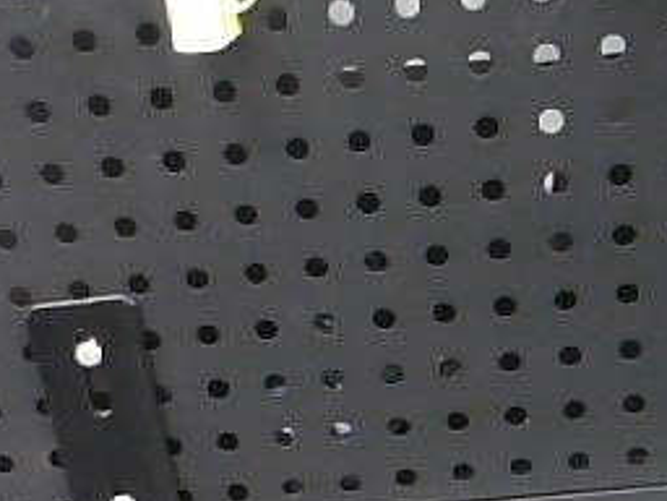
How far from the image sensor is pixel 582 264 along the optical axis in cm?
33.1

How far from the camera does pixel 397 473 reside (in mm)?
360

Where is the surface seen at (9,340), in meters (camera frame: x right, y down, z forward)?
(-0.087, 0.025, 0.352)

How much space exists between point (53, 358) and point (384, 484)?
0.097 metres

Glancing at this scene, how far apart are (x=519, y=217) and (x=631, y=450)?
3.02 inches

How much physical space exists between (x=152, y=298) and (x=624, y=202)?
12.6 centimetres

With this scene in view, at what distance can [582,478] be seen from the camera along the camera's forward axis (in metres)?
0.351

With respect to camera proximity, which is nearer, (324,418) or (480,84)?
(480,84)

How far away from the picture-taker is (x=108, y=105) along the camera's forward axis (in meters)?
0.333

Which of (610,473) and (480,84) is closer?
(480,84)

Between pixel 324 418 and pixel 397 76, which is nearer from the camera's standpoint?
pixel 397 76

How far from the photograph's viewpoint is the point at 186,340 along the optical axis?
34.8 centimetres

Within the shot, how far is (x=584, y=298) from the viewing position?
13.17 inches

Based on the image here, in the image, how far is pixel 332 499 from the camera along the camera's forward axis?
0.360 metres

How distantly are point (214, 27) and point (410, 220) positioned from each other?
7.0cm

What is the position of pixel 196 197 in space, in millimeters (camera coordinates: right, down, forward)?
(-35, -13, 335)

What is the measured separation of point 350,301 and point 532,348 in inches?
1.98

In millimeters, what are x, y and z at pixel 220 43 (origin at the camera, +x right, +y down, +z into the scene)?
(-26, -48, 305)

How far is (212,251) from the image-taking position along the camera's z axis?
0.339m

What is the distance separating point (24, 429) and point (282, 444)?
72 millimetres

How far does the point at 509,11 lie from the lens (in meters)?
0.314
